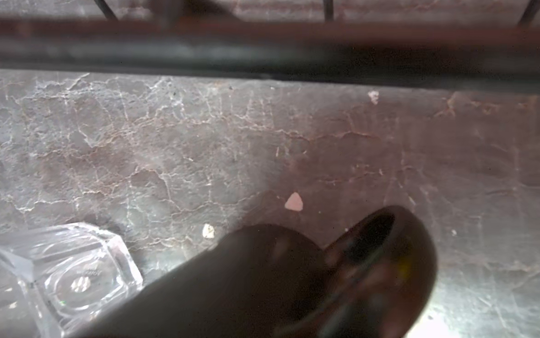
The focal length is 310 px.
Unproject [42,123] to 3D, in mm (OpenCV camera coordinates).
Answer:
(-129, -25, 193)

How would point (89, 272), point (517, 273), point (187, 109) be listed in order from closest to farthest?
point (517, 273), point (187, 109), point (89, 272)

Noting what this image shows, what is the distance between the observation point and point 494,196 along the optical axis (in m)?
0.122

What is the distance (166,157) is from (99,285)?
0.080 m

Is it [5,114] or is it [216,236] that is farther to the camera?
[5,114]

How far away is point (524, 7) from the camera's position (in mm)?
112

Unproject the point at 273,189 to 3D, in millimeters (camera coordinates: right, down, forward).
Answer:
(3, 9, 152)

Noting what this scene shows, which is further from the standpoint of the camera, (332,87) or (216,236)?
(216,236)

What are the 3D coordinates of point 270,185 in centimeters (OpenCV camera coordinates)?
(0.1, 0.8, 15.3)

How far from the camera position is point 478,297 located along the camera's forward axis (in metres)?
0.127

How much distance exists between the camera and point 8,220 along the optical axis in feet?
0.675

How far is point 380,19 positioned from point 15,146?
0.215 metres

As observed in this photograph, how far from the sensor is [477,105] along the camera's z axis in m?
0.122

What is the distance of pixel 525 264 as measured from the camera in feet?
0.394

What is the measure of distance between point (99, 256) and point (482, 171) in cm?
20.0

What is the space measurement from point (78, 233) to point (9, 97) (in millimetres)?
86

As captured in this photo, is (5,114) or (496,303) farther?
(5,114)

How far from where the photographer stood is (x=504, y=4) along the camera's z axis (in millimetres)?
114

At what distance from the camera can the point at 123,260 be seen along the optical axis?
0.595 feet

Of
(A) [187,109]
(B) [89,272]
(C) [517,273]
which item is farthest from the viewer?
(B) [89,272]

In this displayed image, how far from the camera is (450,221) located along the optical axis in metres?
0.128

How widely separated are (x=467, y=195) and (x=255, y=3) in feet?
0.416

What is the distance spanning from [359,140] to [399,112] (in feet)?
0.070
